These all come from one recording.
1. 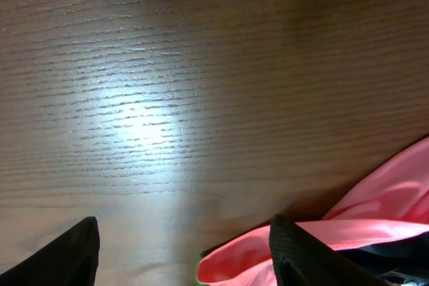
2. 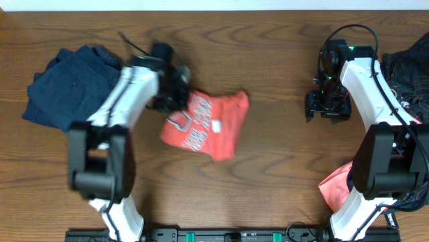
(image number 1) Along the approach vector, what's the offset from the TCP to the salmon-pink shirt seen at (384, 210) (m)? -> 0.076 metres
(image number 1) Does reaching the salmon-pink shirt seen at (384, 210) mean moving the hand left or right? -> right
